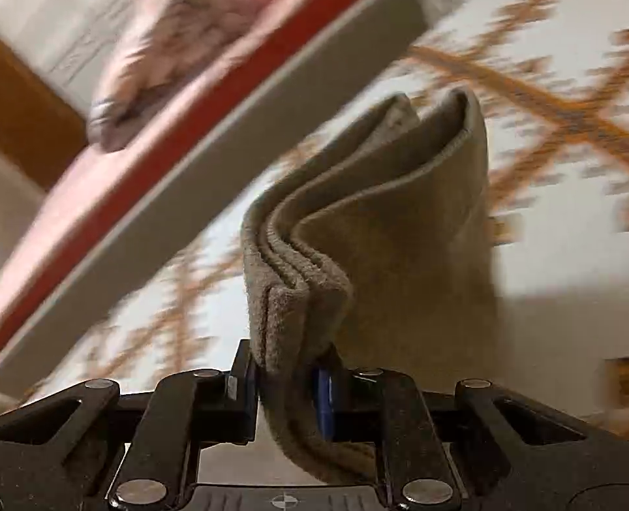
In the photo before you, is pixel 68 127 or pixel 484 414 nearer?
pixel 484 414

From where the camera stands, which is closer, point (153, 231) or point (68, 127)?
point (153, 231)

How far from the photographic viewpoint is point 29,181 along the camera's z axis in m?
4.121

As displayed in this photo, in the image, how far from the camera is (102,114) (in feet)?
4.037

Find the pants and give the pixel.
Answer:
(390, 227)

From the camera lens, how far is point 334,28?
3.389 ft

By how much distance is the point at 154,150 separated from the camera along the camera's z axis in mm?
1143

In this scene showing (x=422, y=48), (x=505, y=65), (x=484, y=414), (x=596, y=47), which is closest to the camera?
(x=484, y=414)

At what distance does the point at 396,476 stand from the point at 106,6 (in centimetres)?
402.9

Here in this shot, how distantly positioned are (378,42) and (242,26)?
1.208 ft

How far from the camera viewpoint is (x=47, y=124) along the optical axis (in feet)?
12.367

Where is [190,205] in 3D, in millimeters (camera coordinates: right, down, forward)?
(-304, -121, 1168)

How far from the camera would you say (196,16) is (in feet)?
3.719

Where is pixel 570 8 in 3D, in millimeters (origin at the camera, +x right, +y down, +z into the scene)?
(244, -226, 367)

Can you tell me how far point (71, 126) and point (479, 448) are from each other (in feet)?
14.631

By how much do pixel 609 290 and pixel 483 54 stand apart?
30.4 centimetres

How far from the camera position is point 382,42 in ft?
3.488

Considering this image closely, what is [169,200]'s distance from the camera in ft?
3.783
